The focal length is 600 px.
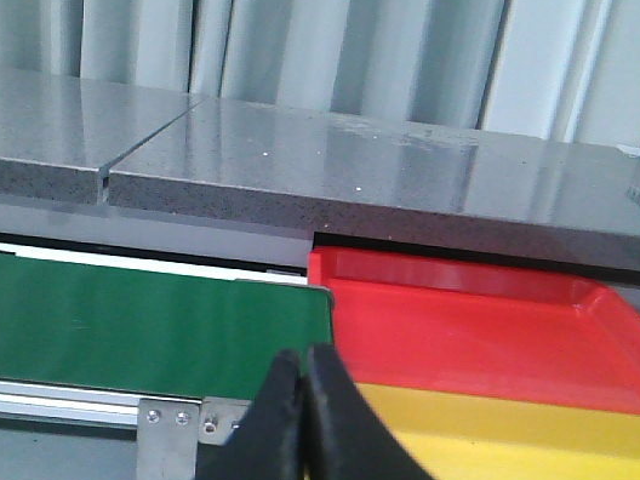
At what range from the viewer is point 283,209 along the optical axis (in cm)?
61.8

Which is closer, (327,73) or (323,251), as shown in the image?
(323,251)

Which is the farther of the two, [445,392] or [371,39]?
[371,39]

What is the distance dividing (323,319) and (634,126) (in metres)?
1.062

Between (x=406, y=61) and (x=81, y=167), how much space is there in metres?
0.795

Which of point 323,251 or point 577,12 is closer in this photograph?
point 323,251

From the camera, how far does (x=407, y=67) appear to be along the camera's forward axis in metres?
1.213

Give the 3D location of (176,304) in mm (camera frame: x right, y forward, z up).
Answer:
(-100, 415, -45)

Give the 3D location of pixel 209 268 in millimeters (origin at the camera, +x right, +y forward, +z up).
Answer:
(-120, 644, -31)

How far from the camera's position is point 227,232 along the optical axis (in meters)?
0.636

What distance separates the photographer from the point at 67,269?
442mm

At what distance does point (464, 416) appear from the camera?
0.427 metres

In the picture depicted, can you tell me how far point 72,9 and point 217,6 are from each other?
290 mm

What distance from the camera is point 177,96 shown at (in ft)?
3.659

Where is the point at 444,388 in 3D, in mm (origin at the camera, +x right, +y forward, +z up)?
(88, 430, -105)

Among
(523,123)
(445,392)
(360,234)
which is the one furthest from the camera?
(523,123)

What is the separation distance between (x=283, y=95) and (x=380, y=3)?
266 millimetres

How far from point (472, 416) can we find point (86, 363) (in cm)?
26.1

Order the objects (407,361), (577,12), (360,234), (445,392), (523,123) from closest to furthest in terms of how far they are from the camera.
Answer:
(445,392) → (407,361) → (360,234) → (577,12) → (523,123)

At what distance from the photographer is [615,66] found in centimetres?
118.7

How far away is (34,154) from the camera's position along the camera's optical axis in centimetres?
62.0

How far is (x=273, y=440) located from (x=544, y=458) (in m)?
0.395

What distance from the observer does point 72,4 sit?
1152 millimetres
